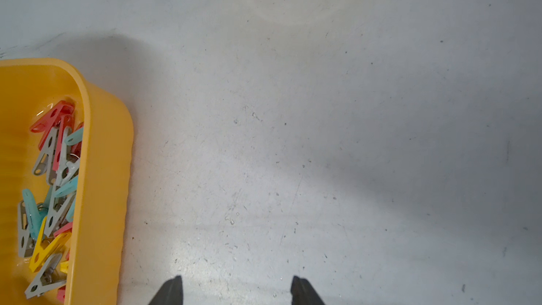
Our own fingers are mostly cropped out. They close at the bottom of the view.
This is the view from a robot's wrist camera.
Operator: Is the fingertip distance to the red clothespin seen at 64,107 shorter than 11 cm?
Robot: No
